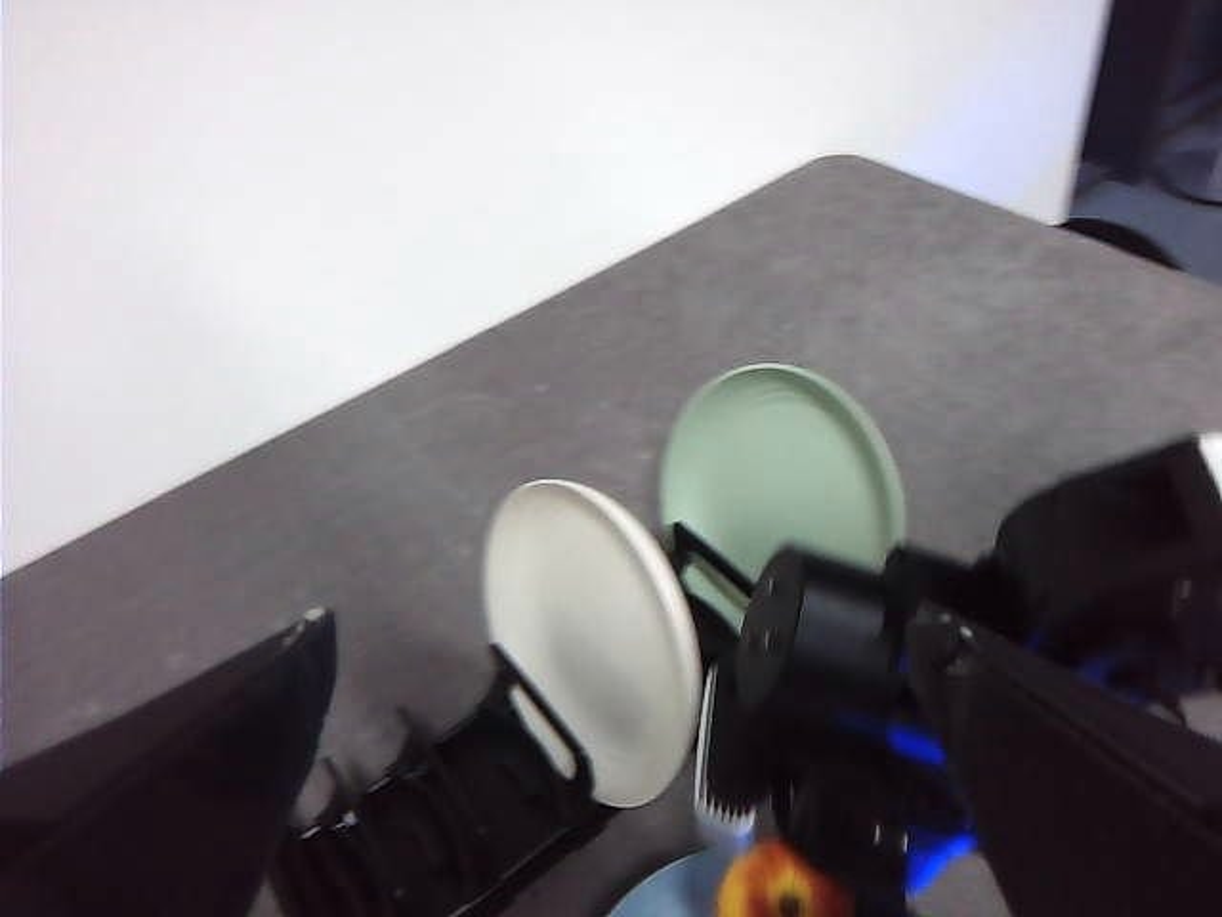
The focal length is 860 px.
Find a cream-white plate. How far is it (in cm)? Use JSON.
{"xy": [590, 642], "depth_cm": 55.6}
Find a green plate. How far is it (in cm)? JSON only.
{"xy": [785, 469], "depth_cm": 61.4}
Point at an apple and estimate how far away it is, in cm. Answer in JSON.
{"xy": [772, 883], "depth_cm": 34.6}
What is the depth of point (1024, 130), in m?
1.49
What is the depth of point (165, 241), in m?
0.72
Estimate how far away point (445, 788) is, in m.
0.56
